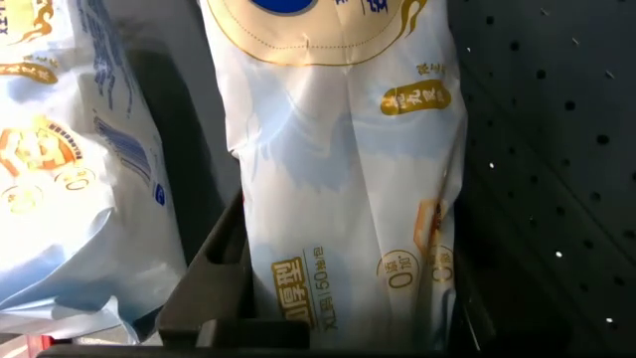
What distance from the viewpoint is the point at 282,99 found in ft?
0.286

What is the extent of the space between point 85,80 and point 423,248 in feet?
0.461

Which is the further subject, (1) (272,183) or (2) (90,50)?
(2) (90,50)

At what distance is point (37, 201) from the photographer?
9.9 centimetres

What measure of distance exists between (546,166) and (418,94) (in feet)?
0.649

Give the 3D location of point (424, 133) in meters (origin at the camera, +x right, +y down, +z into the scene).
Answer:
(0.027, -0.011, 0.082)

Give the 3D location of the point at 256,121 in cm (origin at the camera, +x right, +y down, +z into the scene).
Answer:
(-1.6, -1.6, 9.0)

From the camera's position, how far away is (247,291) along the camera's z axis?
0.086 metres

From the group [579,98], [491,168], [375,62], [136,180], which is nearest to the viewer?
[375,62]

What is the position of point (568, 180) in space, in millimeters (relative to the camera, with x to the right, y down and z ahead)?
(165, 1, 215)

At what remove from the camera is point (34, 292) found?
9.2cm

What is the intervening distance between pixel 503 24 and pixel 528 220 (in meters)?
0.143

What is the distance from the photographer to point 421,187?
0.086 m

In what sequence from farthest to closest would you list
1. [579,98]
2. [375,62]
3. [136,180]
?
[579,98]
[136,180]
[375,62]

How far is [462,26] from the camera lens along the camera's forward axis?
0.254 meters

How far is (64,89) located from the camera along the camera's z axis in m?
0.121

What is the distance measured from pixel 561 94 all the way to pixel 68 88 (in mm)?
264

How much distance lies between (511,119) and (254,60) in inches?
8.60

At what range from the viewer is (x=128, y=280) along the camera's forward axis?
131 mm

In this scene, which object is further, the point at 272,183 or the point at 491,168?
the point at 491,168

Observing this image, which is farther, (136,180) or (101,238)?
(136,180)

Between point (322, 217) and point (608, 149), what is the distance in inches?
8.04

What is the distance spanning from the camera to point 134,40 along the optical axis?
288mm
